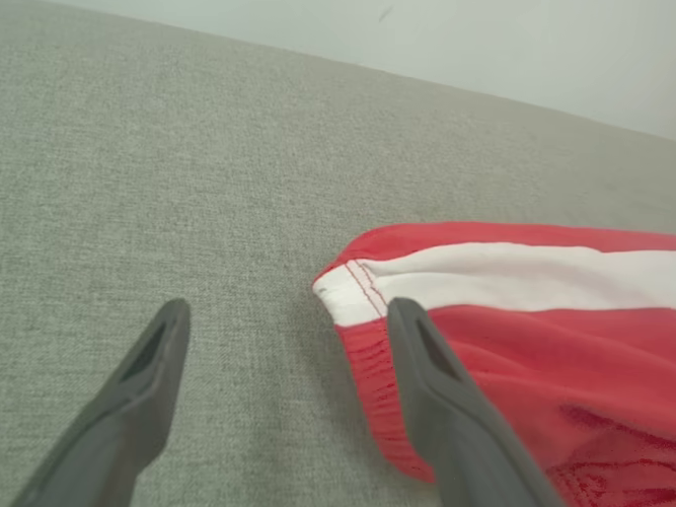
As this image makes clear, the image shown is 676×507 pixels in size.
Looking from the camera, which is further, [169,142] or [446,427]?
[169,142]

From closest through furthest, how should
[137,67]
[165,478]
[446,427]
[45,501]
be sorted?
[45,501], [446,427], [165,478], [137,67]

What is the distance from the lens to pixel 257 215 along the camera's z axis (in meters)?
0.210

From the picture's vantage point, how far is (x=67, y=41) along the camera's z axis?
27.2 centimetres

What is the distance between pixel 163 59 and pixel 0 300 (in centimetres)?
19.7

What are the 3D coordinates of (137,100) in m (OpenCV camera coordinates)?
(-0.101, -0.077, 0.244)

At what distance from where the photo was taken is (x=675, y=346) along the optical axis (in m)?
0.173

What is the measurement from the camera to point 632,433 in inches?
5.76

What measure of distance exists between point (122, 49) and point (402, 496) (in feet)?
0.916

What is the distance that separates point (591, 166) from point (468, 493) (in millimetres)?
376

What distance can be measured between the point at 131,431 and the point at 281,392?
0.288 ft

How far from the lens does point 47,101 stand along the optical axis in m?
0.220

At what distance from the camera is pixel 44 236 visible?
0.540 ft

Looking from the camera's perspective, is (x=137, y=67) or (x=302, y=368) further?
(x=137, y=67)

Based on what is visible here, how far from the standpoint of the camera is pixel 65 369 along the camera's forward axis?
5.37 inches

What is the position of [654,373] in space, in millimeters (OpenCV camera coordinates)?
(96, 37, 154)

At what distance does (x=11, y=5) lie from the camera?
0.948 feet

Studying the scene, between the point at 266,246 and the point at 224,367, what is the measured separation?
0.060 meters

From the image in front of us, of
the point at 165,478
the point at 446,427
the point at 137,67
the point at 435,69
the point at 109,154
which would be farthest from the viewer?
the point at 435,69

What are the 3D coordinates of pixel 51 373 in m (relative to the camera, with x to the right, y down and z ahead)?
(-0.085, 0.036, 0.134)

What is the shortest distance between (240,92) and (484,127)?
0.184m

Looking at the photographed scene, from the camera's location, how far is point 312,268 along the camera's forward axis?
20.0 cm

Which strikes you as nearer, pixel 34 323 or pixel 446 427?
pixel 446 427
